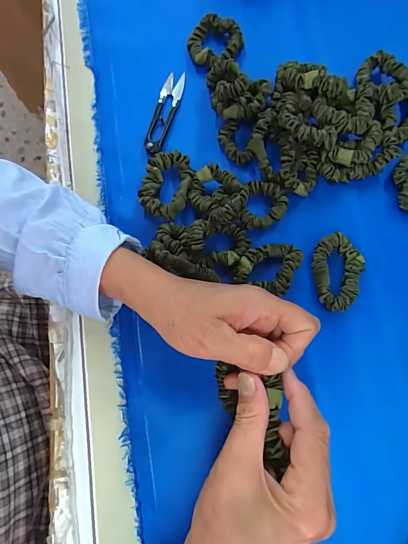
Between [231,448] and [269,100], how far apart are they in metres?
0.324

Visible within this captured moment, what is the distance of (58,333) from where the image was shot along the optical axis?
310mm

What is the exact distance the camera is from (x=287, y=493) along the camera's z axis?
179 mm

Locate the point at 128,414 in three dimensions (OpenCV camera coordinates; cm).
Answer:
(-6.5, 12.4, 28.6)

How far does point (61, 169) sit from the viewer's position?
350 mm

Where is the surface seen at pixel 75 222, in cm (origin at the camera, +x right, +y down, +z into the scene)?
(-10.4, -3.9, 27.6)

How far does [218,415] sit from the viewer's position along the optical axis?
0.289m

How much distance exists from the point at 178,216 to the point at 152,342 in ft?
0.406

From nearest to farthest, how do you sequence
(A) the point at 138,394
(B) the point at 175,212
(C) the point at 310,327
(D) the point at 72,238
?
(C) the point at 310,327
(D) the point at 72,238
(A) the point at 138,394
(B) the point at 175,212

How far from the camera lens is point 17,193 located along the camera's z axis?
0.278 m

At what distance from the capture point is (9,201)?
27.4 cm

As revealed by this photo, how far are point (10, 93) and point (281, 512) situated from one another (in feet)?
4.835

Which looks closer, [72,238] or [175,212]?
[72,238]

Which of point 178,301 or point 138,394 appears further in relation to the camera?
point 138,394

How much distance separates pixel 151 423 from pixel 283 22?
463 mm

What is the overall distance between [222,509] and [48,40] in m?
0.471

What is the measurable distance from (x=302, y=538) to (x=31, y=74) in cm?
121.9

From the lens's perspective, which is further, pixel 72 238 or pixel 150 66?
pixel 150 66

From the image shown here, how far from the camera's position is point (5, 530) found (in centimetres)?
30.0

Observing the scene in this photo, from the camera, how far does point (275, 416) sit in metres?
0.219

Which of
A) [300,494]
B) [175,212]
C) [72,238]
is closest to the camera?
[300,494]

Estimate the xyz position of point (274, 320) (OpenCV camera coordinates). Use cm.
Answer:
(4.9, 3.4, 22.5)

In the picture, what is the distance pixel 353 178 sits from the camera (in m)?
0.331
